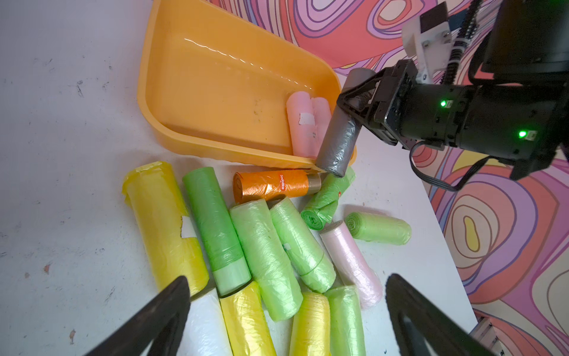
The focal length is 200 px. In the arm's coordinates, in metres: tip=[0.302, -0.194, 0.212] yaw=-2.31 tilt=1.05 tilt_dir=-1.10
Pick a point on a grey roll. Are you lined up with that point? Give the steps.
Grey roll: pixel (338, 142)
Where the gripper would land if lowered vertically: (207, 286)
Gap right in the picture ≈ 0.134 m
Gap up in the picture ≈ 0.172 m
Picture right, in the arm's axes = (cos(yaw), sin(yaw)) = (cos(-2.31), sin(-2.31)) = (-0.674, -0.739)
Picture up, in the arm's axes = (-sin(yaw), cos(yaw)) = (0.739, -0.674)
Move = gap right × picture right + gap up × picture up = 0.134 × (-0.674, -0.739) + 0.172 × (0.739, -0.674) = (0.037, -0.215) m
New position = tip + move = (0.302, -0.194) + (0.037, -0.215) = (0.339, -0.409) m
Distance to move = √(0.037² + (-0.215)²) = 0.218 m
Lined up (within 0.02 m)? 0.218 ≥ 0.02, so no
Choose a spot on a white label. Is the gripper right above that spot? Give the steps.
White label: pixel (188, 233)
Where the gripper would land if lowered vertically: (207, 286)
Gap right in the picture ≈ -0.032 m
Gap up in the picture ≈ 0.050 m
Picture right, in the arm's axes = (cos(yaw), sin(yaw)) = (cos(-2.31), sin(-2.31)) = (-0.674, -0.739)
Picture up, in the arm's axes = (-sin(yaw), cos(yaw)) = (0.739, -0.674)
Move = gap right × picture right + gap up × picture up = -0.032 × (-0.674, -0.739) + 0.050 × (0.739, -0.674) = (0.059, -0.010) m
New position = tip + move = (0.302, -0.194) + (0.059, -0.010) = (0.361, -0.204) m
Distance to move = √(0.059² + (-0.010)²) = 0.060 m
Lined up (within 0.02 m)? 0.060 ≥ 0.02, so no
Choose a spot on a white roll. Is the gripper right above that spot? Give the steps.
White roll: pixel (204, 339)
Where the gripper would land if lowered vertically: (207, 286)
Gap right in the picture ≈ 0.004 m
Gap up in the picture ≈ -0.044 m
Picture right, in the arm's axes = (cos(yaw), sin(yaw)) = (cos(-2.31), sin(-2.31)) = (-0.674, -0.739)
Picture up, in the arm's axes = (-sin(yaw), cos(yaw)) = (0.739, -0.674)
Move = gap right × picture right + gap up × picture up = 0.004 × (-0.674, -0.739) + (-0.044) × (0.739, -0.674) = (-0.035, 0.027) m
New position = tip + move = (0.302, -0.194) + (-0.035, 0.027) = (0.267, -0.167) m
Distance to move = √((-0.035)² + 0.027²) = 0.044 m
Lined up (within 0.02 m)? 0.044 ≥ 0.02, so no
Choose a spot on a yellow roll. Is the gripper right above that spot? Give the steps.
Yellow roll: pixel (151, 189)
Where the gripper would land if lowered vertically: (207, 286)
Gap right in the picture ≈ -0.077 m
Gap up in the picture ≈ 0.087 m
Picture right, in the arm's axes = (cos(yaw), sin(yaw)) = (cos(-2.31), sin(-2.31)) = (-0.674, -0.739)
Picture up, in the arm's axes = (-sin(yaw), cos(yaw)) = (0.739, -0.674)
Move = gap right × picture right + gap up × picture up = -0.077 × (-0.674, -0.739) + 0.087 × (0.739, -0.674) = (0.116, -0.002) m
New position = tip + move = (0.302, -0.194) + (0.116, -0.002) = (0.418, -0.196) m
Distance to move = √(0.116² + (-0.002)²) = 0.116 m
Lined up (within 0.02 m)? 0.116 ≥ 0.02, so no
